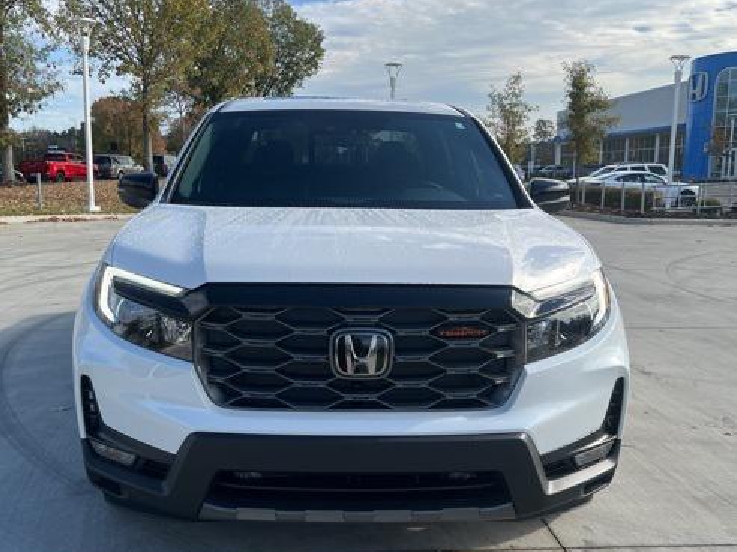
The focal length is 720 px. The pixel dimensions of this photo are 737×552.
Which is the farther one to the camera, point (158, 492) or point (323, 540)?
point (323, 540)

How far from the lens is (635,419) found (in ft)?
15.0

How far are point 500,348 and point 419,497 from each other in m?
0.57

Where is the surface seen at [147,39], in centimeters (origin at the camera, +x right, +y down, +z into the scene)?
(-927, -994, 3009)

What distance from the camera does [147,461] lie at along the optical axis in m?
2.43

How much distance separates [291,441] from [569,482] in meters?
1.00

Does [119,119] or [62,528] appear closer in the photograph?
[62,528]

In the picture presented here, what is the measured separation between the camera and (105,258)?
283cm

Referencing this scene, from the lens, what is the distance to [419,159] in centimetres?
403

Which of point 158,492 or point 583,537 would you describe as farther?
point 583,537

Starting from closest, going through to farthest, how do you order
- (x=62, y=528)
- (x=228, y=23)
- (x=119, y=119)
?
1. (x=62, y=528)
2. (x=228, y=23)
3. (x=119, y=119)

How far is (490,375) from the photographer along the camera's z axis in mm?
2504

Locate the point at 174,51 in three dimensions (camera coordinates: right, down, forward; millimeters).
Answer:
(-8178, -9479, 30292)

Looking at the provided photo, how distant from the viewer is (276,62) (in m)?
61.9

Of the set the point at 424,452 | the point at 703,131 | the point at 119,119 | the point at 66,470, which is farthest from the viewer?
the point at 119,119

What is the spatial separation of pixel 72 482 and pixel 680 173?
60.7m

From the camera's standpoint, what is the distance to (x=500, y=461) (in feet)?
7.83

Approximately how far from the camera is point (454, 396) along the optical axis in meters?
2.47

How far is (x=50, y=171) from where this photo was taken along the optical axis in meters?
36.1

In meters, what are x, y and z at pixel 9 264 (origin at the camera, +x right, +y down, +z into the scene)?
(-5.17, -0.16, 10.20)

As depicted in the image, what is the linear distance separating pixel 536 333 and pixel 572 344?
0.19 meters

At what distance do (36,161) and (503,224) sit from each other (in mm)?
38311

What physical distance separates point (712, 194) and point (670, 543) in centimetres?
2353
